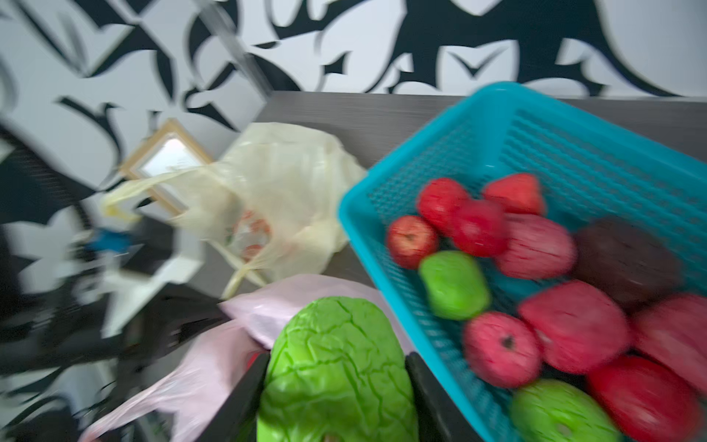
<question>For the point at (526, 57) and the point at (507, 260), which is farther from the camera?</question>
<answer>the point at (526, 57)</answer>
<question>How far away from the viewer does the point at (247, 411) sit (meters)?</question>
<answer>~0.06 metres</answer>
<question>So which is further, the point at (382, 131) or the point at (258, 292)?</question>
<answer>the point at (382, 131)</answer>
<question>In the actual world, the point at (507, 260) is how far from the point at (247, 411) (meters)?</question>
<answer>~0.29 metres</answer>
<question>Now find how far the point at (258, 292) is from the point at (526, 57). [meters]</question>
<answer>~0.50 metres</answer>
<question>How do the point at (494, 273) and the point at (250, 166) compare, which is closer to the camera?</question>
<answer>the point at (494, 273)</answer>
